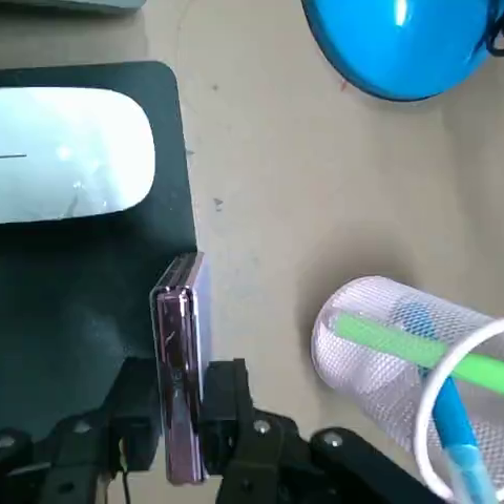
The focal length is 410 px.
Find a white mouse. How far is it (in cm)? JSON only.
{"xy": [22, 155], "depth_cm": 17.4}
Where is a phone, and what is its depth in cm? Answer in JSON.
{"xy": [177, 368], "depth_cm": 12.4}
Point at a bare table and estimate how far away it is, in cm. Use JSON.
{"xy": [269, 210], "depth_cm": 23.6}
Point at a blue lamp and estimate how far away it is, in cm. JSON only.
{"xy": [418, 41], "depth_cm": 23.0}
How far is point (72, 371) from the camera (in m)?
0.221
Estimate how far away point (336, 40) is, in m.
0.219
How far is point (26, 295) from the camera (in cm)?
20.8
